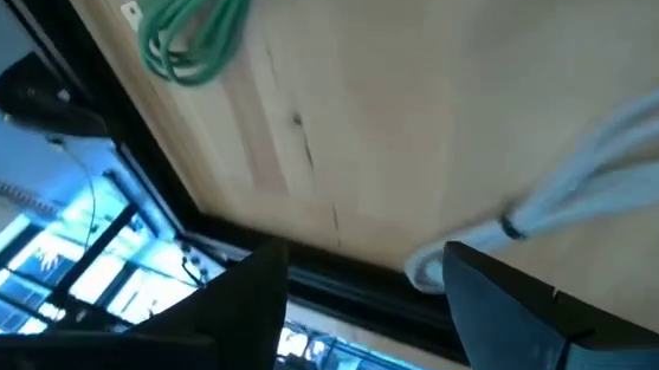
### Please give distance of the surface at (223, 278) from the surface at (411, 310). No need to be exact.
20 centimetres.

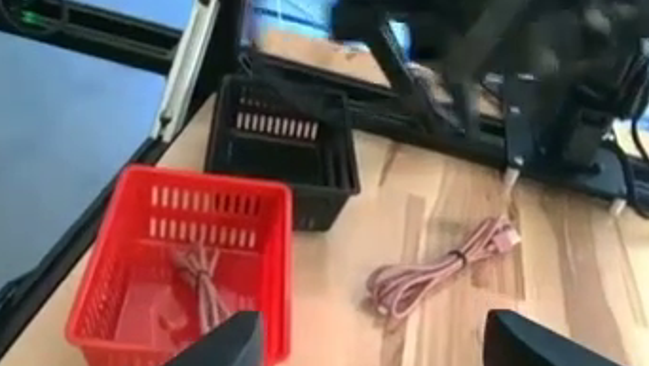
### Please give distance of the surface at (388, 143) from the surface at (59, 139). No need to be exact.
159 centimetres.

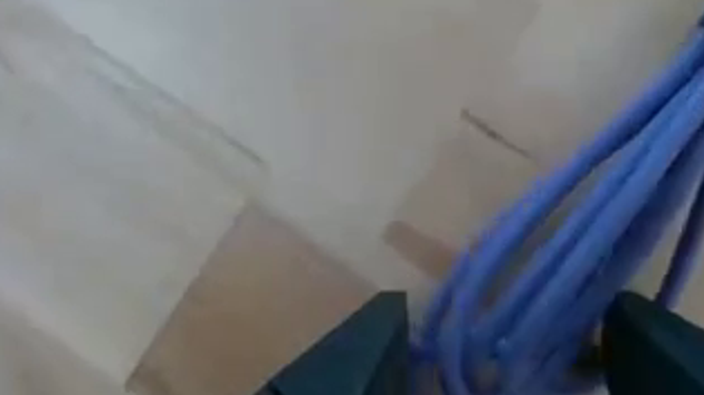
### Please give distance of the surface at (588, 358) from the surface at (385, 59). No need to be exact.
6 centimetres.

